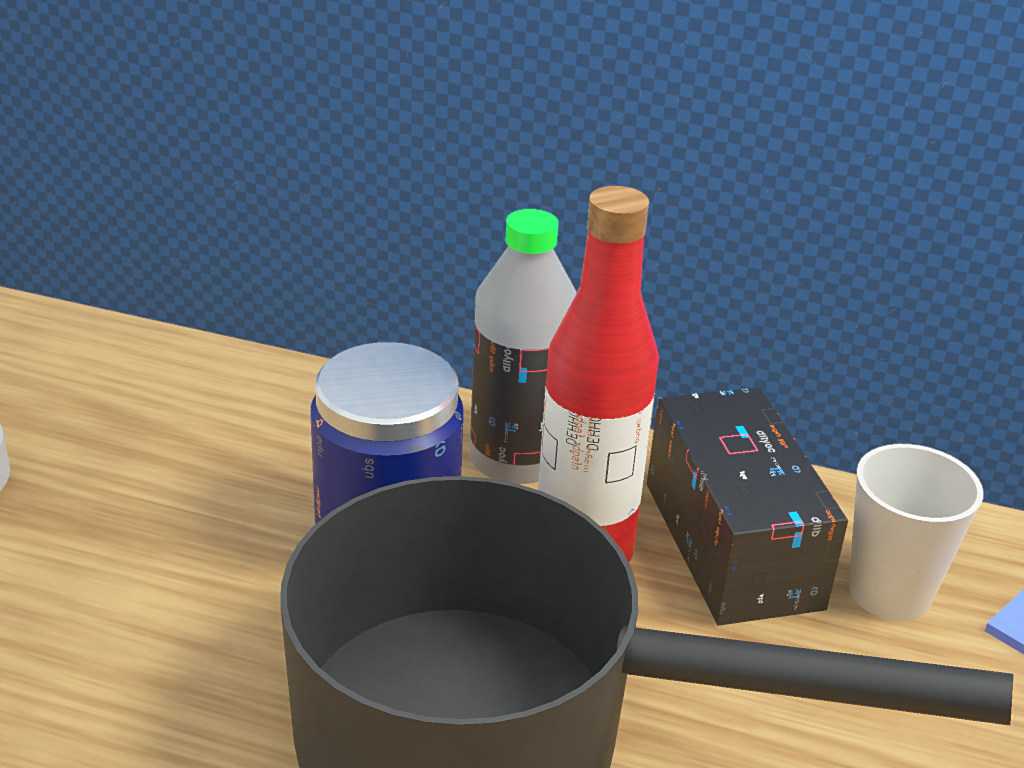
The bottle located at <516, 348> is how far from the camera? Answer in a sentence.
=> In camera coordinates, the bottle located at <516, 348> has a depth of 83.3 cm.
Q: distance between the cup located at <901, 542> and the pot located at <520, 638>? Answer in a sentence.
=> In the real scene, the cup located at <901, 542> and the pot located at <520, 638> are separated by 21.3 cm, point to point.
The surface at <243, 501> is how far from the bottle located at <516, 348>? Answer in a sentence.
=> The distance separating the bottle located at <516, 348> and the surface at <243, 501> is roughly 19.4 cm.
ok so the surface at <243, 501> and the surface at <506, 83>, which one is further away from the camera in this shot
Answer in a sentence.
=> Between the surface at <243, 501> and the surface at <506, 83>, the more distant from the lens is the surface at <506, 83>.
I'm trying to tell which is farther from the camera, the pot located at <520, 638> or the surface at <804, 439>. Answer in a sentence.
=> Given the pot located at <520, 638> and the surface at <804, 439>, the farther one from the lens is the surface at <804, 439>.
